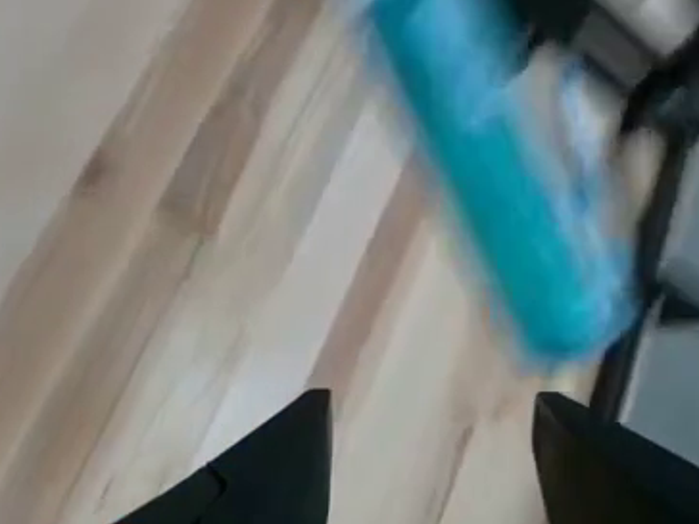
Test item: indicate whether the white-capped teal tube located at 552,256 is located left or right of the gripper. right
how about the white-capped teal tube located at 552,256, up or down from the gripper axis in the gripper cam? up
